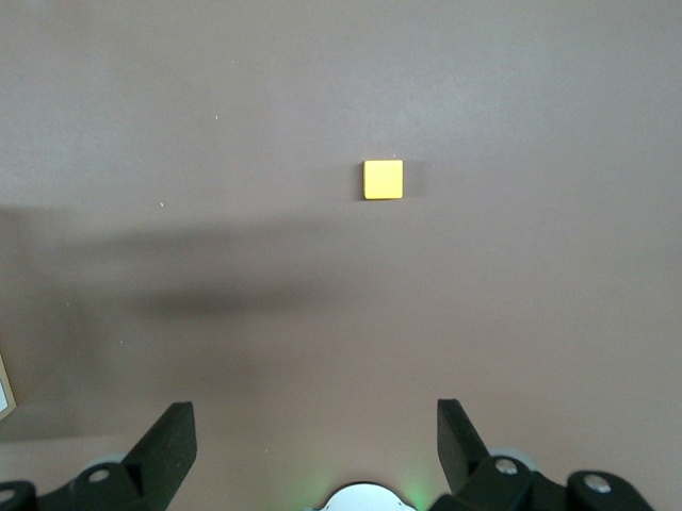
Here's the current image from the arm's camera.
d(pixel (44, 342), the block at pixel (383, 180)): 0.603 metres.
direct distance pixel (661, 454)–pixel (52, 211): 1.048 metres.
range to the block at pixel (383, 180): 0.572 metres.
depth to pixel (266, 393): 0.677 metres.
pixel (313, 46) to pixel (266, 393) dist: 0.531 metres.
range to pixel (313, 46): 0.552 metres.
